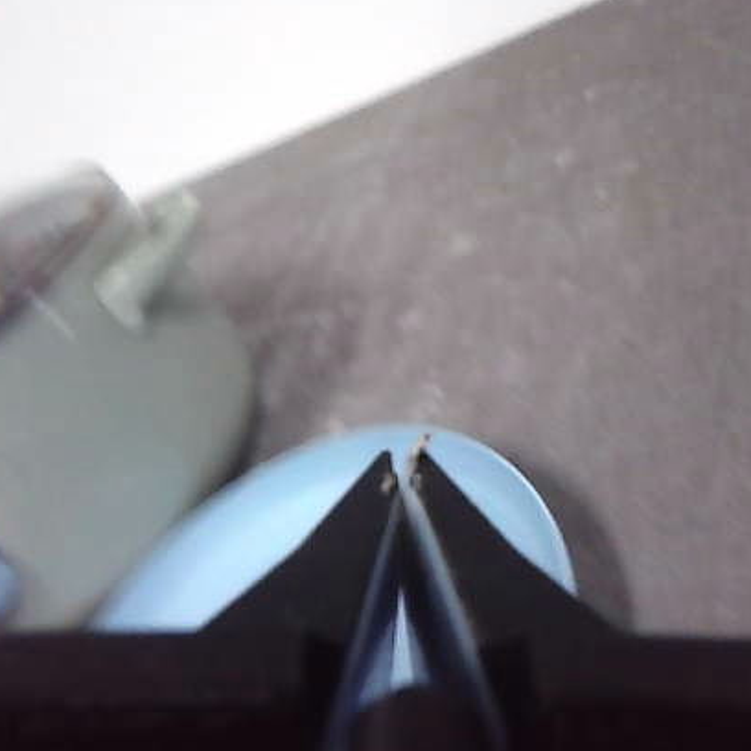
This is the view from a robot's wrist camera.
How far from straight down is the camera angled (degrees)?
59

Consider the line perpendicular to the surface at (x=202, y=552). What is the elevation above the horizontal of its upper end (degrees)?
42

